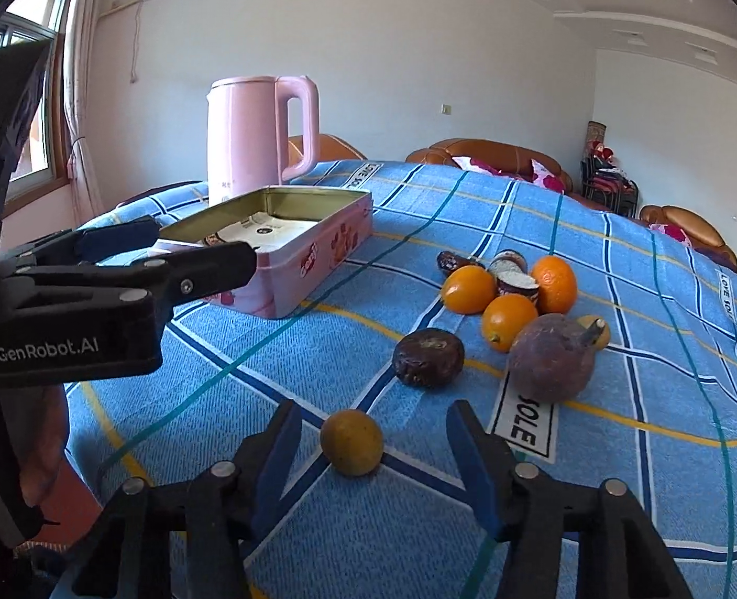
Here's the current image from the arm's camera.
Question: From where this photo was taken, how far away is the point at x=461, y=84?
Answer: 235.2 centimetres

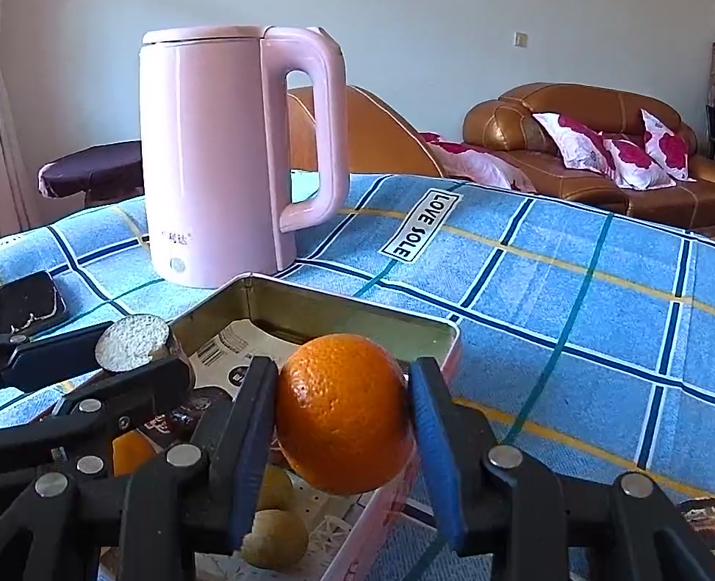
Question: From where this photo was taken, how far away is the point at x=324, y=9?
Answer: 192.8 centimetres

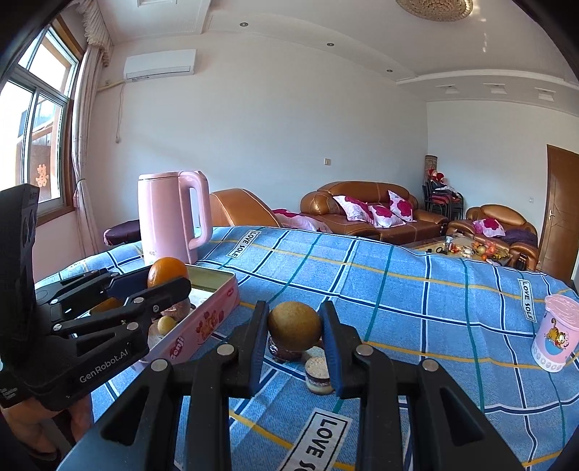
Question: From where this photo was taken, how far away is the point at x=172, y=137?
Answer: 183.5 centimetres

